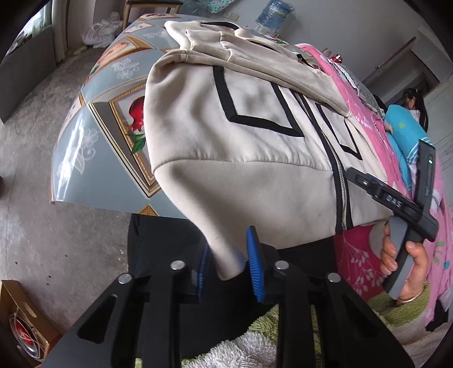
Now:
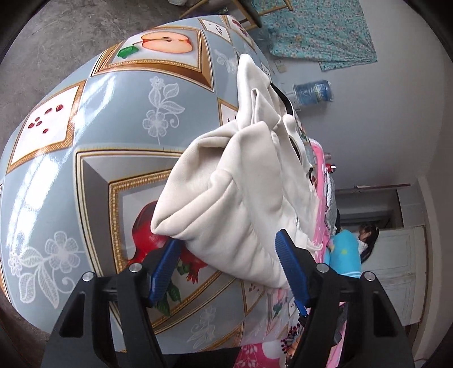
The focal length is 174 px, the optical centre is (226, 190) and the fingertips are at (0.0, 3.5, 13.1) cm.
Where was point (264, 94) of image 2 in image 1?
[196, 29]
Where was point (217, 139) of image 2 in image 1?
[166, 57]
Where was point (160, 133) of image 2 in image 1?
[129, 75]
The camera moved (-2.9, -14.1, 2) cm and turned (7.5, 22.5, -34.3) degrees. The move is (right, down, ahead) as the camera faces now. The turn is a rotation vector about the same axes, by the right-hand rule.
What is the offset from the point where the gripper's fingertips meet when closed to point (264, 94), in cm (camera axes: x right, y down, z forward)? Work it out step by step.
In image 1: (196, 29)
Lens distortion: too large to triangulate
Estimated depth ≈ 26.0 cm
Right of the camera ≈ 6.4 cm
Down from the camera ≈ -16.3 cm
From the fingertips = (right, down, depth) - fingertips = (6.4, -16.3, 26.0) - (0.0, 3.5, 13.1) = (6.4, -19.8, 12.9) cm
Would closing now pinch that exact spot? no
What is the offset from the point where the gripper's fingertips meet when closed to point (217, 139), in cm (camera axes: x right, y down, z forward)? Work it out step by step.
In image 1: (166, 57)
Lens distortion: too large to triangulate
Estimated depth ≈ 14.8 cm
Right of the camera ≈ -0.8 cm
Down from the camera ≈ -4.5 cm
From the fingertips = (right, down, depth) - fingertips = (-0.8, -4.5, 14.8) - (0.0, 3.5, 13.1) = (-0.8, -8.0, 1.7) cm
Would closing now pinch that exact spot? no
